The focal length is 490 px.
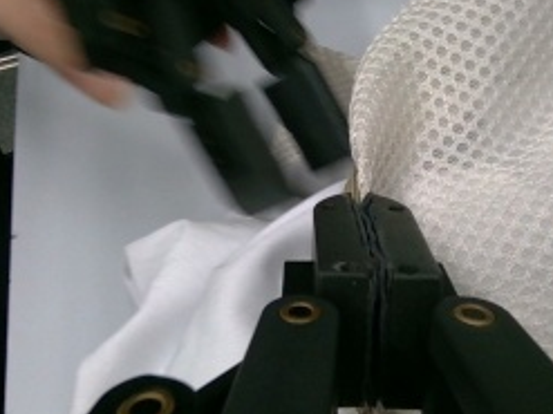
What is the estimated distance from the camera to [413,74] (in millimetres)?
150

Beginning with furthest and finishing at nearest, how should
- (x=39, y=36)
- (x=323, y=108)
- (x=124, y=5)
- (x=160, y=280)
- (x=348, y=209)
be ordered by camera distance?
1. (x=160, y=280)
2. (x=323, y=108)
3. (x=39, y=36)
4. (x=124, y=5)
5. (x=348, y=209)

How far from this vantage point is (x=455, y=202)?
150 millimetres

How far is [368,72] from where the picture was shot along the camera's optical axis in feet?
0.46

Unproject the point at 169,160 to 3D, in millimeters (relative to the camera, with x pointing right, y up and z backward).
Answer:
(-60, 27, -281)

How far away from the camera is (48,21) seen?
0.16 m

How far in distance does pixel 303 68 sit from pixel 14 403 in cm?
20.8

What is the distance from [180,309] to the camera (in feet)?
0.77

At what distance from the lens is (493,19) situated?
0.15 m

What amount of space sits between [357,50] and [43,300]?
225mm

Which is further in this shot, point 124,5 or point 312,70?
point 312,70

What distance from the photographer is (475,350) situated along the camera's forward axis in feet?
0.20

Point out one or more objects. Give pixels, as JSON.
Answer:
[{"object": "cream mesh bag", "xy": [551, 119]}]

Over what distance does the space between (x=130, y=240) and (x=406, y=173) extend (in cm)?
16.6

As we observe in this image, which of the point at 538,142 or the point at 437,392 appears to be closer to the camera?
the point at 437,392

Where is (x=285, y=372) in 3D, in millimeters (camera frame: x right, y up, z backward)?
(1, -20, -59)

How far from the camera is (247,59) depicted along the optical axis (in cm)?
30.7

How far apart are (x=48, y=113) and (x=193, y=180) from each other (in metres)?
0.12
